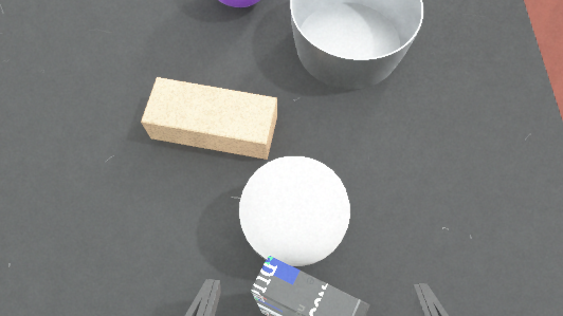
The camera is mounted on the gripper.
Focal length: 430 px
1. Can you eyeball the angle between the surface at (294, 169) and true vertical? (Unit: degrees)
Roughly 63°.
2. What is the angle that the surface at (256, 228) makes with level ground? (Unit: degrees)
Roughly 56°.
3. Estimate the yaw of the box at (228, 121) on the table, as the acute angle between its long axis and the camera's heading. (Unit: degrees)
Roughly 78°.
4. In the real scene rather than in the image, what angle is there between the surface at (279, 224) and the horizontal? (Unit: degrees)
Roughly 35°.
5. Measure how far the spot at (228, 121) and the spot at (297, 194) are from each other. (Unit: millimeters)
Roughly 92 millimetres.
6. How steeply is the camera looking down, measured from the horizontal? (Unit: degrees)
Roughly 65°.
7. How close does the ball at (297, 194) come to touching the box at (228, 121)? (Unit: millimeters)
Roughly 20 millimetres.
